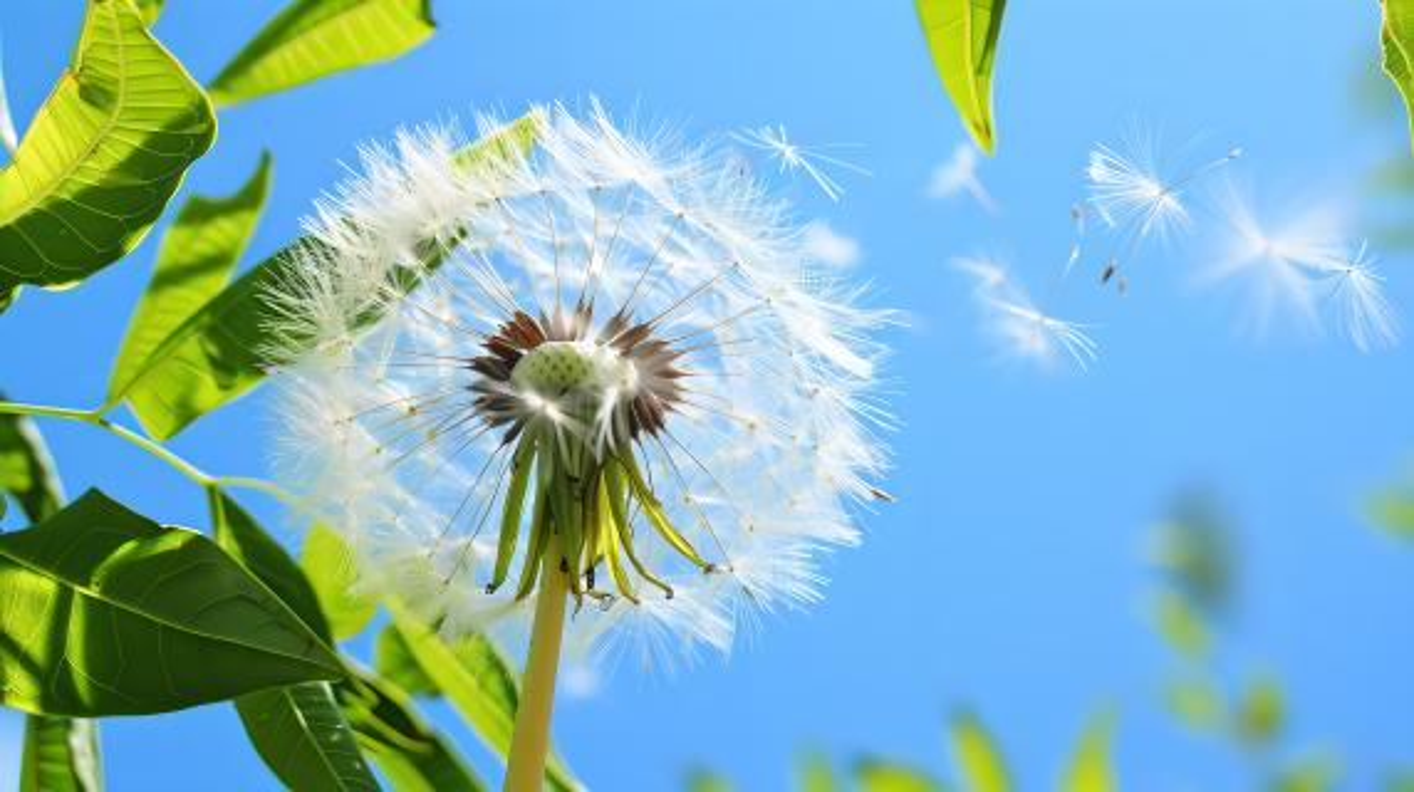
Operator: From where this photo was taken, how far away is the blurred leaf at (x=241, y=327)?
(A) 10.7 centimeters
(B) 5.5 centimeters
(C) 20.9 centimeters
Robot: (A) 10.7 centimeters
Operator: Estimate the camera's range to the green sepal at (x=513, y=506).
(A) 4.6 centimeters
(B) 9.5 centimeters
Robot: (B) 9.5 centimeters
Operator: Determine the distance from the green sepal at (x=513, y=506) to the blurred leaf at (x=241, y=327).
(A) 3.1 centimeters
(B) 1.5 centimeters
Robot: (A) 3.1 centimeters
